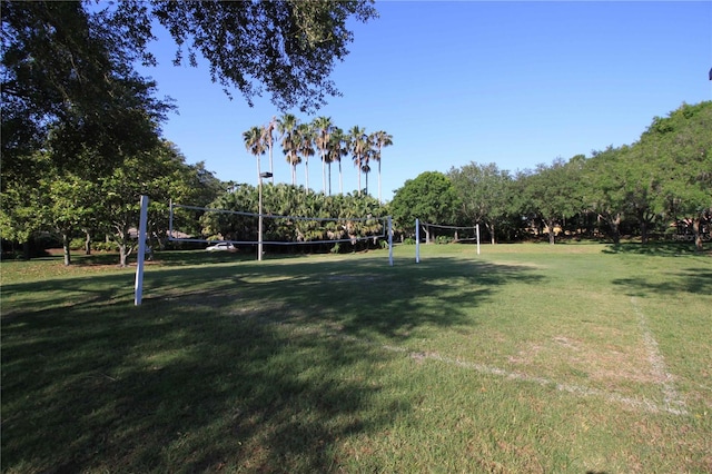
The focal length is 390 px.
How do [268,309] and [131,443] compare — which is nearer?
[131,443]

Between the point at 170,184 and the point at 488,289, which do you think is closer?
the point at 488,289

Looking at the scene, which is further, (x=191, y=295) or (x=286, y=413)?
(x=191, y=295)

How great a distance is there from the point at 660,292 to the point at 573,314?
4.33 metres

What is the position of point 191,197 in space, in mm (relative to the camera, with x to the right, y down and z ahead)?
(-11126, -2678, 26625)

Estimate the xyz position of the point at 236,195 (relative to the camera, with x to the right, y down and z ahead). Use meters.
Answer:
(-10.60, -3.70, 34.81)

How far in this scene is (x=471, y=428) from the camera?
283 cm

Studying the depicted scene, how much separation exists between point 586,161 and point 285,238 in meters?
32.7

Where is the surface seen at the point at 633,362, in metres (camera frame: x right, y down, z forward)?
(3.11, 1.40, 4.41)

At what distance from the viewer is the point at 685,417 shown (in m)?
3.10

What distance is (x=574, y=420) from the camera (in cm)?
302

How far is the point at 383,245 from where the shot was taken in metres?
40.0

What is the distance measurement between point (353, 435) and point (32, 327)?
5060 millimetres

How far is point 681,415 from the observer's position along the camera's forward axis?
10.3 ft

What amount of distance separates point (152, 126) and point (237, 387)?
25.2 ft

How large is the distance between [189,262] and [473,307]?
79.5ft

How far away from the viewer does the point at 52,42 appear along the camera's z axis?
19.1ft

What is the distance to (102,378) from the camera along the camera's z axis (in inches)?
140

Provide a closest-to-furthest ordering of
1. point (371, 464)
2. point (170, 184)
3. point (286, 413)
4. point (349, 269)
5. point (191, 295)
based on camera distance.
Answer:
point (371, 464) → point (286, 413) → point (191, 295) → point (349, 269) → point (170, 184)

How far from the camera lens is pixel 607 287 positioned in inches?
395

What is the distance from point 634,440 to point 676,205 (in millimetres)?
26509

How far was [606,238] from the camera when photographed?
165 ft

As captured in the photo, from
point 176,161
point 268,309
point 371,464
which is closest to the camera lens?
point 371,464
